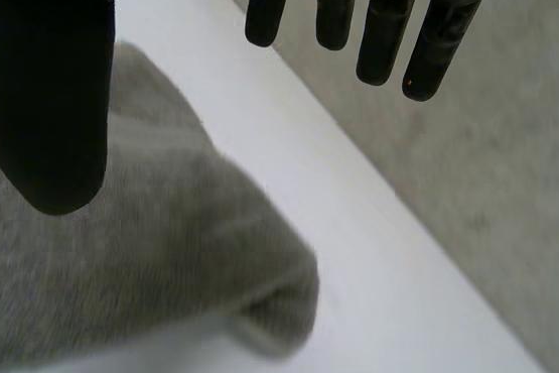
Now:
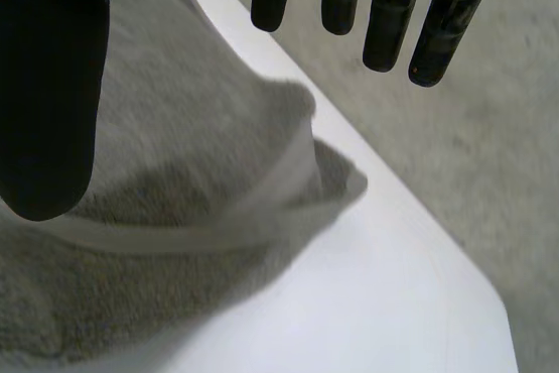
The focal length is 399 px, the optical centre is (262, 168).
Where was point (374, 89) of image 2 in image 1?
[502, 252]
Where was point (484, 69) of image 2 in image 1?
out of view
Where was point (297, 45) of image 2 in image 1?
[415, 196]
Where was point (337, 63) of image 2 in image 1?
[459, 218]
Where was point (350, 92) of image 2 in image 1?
[473, 250]
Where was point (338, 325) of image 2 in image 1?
out of view
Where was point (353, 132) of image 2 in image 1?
[476, 296]
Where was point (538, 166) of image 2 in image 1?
out of view
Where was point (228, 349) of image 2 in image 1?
out of view
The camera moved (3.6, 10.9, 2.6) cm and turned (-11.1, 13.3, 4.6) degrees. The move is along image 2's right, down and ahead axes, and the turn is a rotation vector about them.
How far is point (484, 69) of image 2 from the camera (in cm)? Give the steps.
Match in image 1: out of view, so can't triangulate
Estimated depth ≈ 57.5 cm
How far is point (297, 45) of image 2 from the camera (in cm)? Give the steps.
Match in image 1: (415, 196)
Lens distortion: small
With the camera's turn undone = (415, 196) rotated by (11.1, -13.3, -4.6) degrees = (315, 111)
Parallax in y = 111 - 45 = 66 px
Pixels from centre = 111 - 168 = -57 px
Depth = (focal length · move down - pixels from centre · move ahead) / parallax = (399 · 10.9 - (-57) · 2.6) / 66 = (4349.1 - (-148.2)) / 66 = 4497.3 / 66 = 68.1 cm
